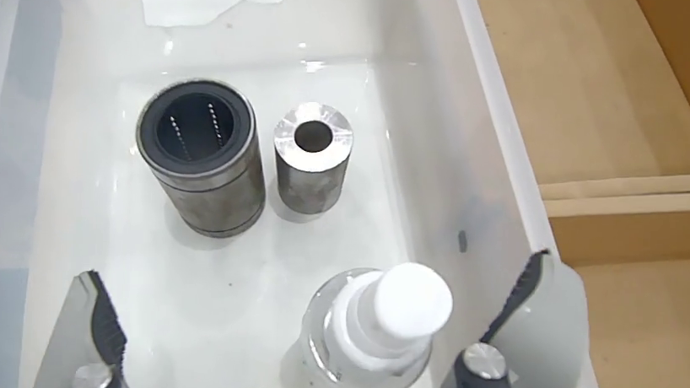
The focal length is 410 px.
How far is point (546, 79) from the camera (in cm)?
26.5
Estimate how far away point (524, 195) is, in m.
0.135
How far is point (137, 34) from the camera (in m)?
0.236
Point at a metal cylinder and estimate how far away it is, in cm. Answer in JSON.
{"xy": [313, 139], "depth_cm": 20.0}
